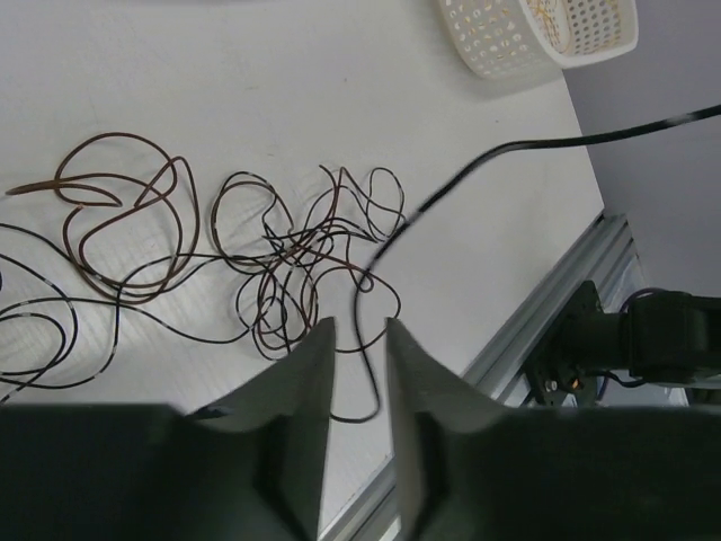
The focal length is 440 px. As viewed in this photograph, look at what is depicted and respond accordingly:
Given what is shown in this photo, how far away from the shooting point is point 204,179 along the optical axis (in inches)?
9.94

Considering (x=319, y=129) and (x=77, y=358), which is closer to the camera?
(x=77, y=358)

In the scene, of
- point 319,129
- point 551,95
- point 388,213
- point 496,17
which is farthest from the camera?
point 551,95

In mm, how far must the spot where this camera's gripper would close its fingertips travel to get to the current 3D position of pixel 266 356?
130

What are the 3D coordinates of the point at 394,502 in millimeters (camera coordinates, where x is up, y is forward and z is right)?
(-38, 75, 5)

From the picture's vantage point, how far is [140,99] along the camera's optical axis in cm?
23.4

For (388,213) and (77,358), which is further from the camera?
(388,213)

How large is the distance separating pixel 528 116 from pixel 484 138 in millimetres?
112

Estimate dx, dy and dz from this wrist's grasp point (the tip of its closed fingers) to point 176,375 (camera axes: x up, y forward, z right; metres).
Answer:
(-0.034, 0.080, -0.096)

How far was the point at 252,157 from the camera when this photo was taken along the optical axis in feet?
0.90

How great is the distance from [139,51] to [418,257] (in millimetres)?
236

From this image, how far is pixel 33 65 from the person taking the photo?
0.670ft

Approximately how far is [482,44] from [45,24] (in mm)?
343

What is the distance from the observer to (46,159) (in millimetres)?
203

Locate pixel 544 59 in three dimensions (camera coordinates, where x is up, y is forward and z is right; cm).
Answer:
(19.4, 38.9, 16.1)

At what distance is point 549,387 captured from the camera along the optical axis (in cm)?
45.9

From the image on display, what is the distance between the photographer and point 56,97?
0.21m

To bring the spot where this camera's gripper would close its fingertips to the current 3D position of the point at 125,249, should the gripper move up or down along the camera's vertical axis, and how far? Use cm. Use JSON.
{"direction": "up", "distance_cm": 3.1}

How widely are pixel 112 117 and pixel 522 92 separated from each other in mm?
456

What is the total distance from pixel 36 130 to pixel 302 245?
0.15m

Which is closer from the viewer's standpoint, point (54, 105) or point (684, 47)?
point (54, 105)

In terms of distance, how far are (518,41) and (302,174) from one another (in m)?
0.24

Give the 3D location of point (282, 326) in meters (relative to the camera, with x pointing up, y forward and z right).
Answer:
(-0.030, 0.272, -0.050)

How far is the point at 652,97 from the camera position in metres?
0.62

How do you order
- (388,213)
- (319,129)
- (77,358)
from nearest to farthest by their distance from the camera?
(77,358) → (319,129) → (388,213)

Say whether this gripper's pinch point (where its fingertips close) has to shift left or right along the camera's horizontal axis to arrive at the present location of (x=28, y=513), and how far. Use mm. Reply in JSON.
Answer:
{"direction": "left", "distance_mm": 21}

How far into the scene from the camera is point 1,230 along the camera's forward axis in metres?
0.19
